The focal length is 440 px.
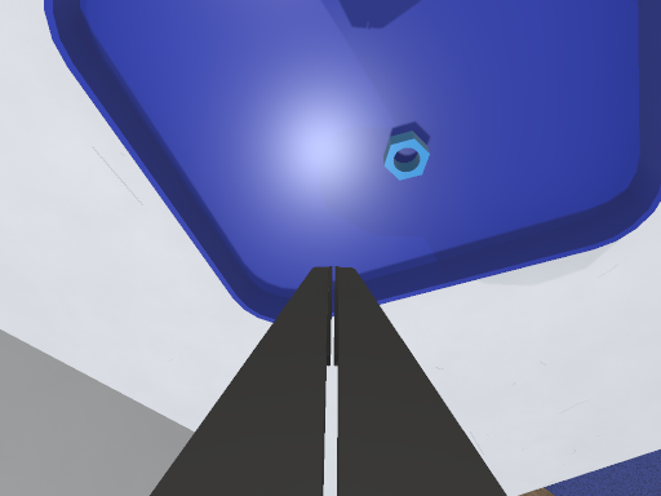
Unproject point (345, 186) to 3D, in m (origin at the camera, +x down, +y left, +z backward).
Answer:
(-0.032, -0.008, -0.232)

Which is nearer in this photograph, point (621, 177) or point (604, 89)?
point (604, 89)

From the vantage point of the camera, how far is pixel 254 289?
0.898 feet

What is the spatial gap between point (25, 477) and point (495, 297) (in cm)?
49.4

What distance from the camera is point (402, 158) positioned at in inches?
8.71

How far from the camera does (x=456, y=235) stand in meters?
0.25

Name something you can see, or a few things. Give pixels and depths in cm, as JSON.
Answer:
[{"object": "tray", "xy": [325, 107], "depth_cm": 20.8}, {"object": "nut", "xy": [411, 165], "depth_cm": 21.8}]

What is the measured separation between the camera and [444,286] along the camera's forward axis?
242 millimetres

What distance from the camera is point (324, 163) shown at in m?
0.23

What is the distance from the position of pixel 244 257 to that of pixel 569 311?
208 millimetres

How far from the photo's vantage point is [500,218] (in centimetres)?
23.9

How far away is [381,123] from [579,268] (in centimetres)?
15.0

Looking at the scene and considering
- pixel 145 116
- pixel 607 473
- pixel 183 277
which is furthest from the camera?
pixel 607 473

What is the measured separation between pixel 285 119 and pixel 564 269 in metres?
0.18

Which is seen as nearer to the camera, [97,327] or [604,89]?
[604,89]

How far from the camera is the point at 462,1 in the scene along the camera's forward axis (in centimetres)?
17.9

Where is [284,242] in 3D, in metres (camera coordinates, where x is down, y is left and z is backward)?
(-0.003, 0.027, -0.256)

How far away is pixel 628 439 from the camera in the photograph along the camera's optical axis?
1.177 ft
